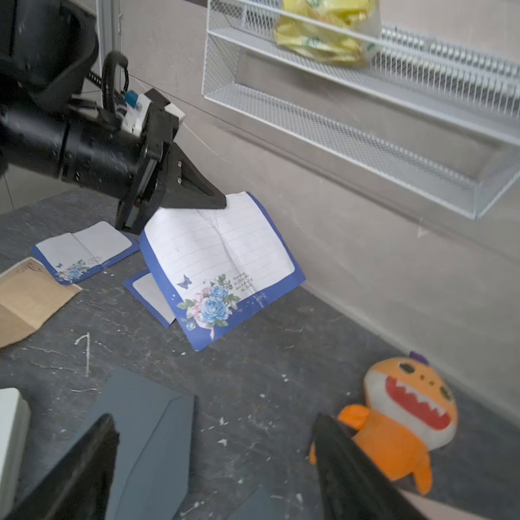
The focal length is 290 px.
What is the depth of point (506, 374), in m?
0.519
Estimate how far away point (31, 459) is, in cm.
34.0
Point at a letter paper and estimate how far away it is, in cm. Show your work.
Pixel: (221, 259)
Edge pixels: (187, 208), (251, 315)
Span in the image = √((251 - 187)² + (315 - 208)²) = 125 px
Actual span ≈ 11.0 cm
Distance = focal length · actual span / span in the image = 290 · 11.0 / 125 = 25.5 cm
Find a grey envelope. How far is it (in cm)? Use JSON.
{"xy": [155, 428], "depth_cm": 38.6}
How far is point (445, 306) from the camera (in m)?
0.522
